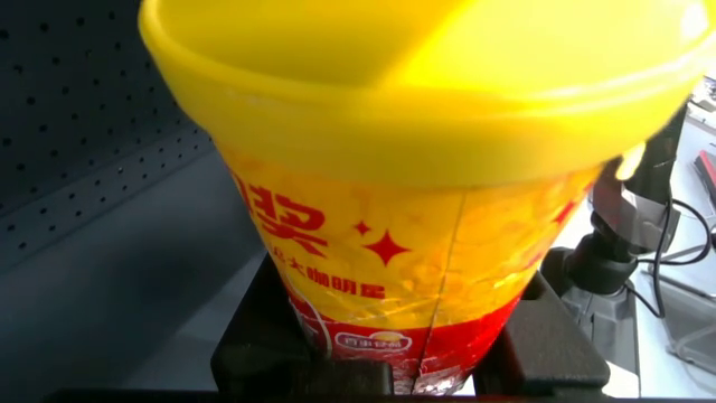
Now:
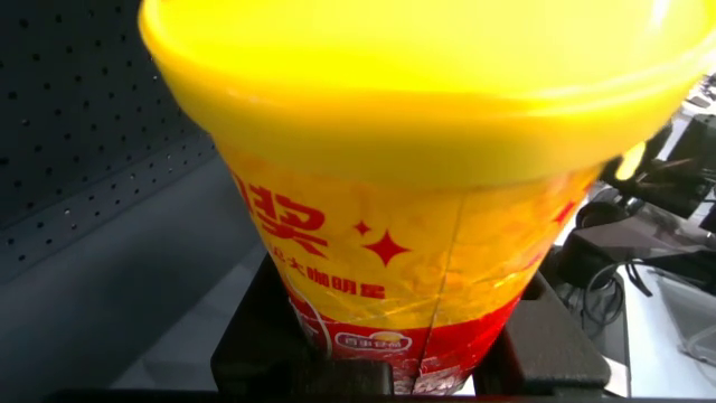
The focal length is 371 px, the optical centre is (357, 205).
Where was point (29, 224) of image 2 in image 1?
[32, 210]
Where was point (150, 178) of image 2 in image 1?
[157, 162]
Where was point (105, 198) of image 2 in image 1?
[111, 183]
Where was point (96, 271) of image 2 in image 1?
[102, 261]
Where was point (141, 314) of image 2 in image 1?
[151, 309]
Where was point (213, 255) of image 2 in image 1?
[224, 248]
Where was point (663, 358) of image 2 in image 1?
[654, 359]
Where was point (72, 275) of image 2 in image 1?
[76, 266]
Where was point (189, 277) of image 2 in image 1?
[200, 270]
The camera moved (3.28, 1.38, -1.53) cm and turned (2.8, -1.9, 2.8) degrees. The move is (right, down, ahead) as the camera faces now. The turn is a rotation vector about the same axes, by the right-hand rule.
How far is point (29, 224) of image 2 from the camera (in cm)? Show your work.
Same point in image 1: (32, 210)
Lens distortion: small
Without the rotation = (32, 210) rotated by (-2.8, 1.9, -2.8) degrees = (53, 243)
Disparity in x = 53 - 29 = 24 px
Pixels from centre = 53 - 357 = -304 px
Depth = (focal length · move right - pixels from centre · move ahead) / disparity = (371 · 3.28 - (-304) · (-1.53)) / 24 = (1216.88 - 465.12) / 24 = 751.76 / 24 = 31.3 cm
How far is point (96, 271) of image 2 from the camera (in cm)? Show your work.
Same point in image 1: (102, 261)
Lens distortion: small
Without the rotation = (102, 261) rotated by (-2.8, 1.9, -2.8) degrees = (121, 290)
Disparity in x = 121 - 96 = 25 px
Pixels from centre = 121 - 357 = -236 px
Depth = (focal length · move right - pixels from centre · move ahead) / disparity = (371 · 3.28 - (-236) · (-1.53)) / 25 = (1216.88 - 361.08) / 25 = 855.8 / 25 = 34.2 cm
